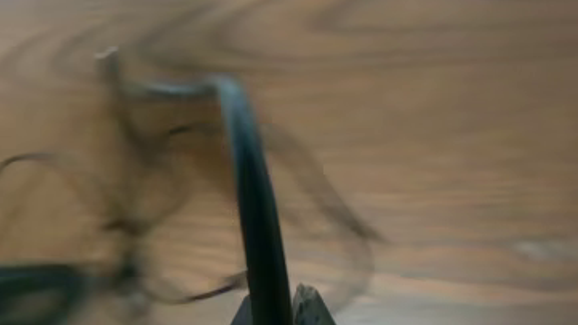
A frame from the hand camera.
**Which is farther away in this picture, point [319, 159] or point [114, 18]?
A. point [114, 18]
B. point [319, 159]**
A

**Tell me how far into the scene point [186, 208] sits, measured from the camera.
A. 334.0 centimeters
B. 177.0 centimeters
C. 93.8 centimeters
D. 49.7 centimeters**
D

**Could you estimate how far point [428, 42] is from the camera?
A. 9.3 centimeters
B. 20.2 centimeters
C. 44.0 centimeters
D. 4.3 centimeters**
C

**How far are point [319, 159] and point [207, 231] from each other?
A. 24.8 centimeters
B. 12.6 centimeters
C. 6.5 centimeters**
B

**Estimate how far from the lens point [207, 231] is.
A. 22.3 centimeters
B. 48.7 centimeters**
B

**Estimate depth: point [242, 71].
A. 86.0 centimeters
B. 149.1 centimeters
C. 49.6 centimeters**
C

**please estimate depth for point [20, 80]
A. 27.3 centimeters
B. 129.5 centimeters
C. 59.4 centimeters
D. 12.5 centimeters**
C

